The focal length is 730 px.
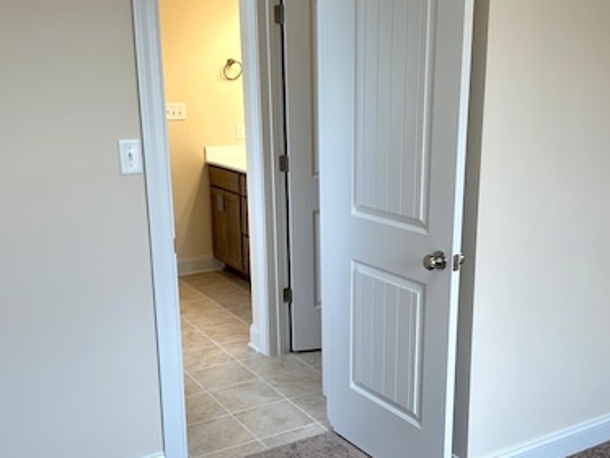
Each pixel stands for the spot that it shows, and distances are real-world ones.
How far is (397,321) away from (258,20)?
71.8 inches

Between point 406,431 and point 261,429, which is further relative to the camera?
point 261,429

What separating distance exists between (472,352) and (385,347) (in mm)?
338

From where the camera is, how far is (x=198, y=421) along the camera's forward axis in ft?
10.8

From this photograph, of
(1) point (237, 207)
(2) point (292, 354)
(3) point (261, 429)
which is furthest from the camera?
(1) point (237, 207)

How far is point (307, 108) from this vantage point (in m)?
3.85

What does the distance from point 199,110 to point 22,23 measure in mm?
3367

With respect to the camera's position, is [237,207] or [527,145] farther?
[237,207]

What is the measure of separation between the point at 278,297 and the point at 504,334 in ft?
5.32

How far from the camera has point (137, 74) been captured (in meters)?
2.46

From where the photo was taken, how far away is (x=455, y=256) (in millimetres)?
2322

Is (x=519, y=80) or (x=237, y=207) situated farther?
(x=237, y=207)

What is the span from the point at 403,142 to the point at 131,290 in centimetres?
107

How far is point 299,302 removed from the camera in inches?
158

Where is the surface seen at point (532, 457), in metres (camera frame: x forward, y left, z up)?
(2.77, -0.89, -0.89)

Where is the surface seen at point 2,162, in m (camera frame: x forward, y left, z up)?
(2.31, 0.92, 0.20)

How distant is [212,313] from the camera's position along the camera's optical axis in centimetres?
480

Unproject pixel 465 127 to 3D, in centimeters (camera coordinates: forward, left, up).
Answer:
(227, -50, 31)

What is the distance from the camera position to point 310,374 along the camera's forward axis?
12.4 ft

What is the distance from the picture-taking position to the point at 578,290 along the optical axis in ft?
9.08

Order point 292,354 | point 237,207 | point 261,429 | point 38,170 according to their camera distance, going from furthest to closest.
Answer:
point 237,207, point 292,354, point 261,429, point 38,170

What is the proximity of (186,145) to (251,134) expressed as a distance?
6.17 feet

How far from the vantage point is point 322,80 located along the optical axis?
294 centimetres
